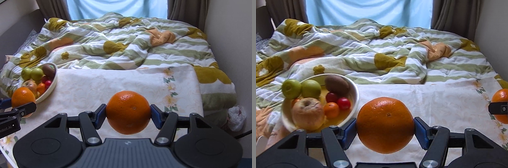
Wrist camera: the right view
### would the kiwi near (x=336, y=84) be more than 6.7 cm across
Nope.

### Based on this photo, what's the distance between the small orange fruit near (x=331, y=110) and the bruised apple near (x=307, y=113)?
I'd say 5.9 cm.

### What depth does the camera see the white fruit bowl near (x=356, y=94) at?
It's roughly 33.1 cm from the lens.

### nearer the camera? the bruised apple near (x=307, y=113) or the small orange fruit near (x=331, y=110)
Going with the bruised apple.

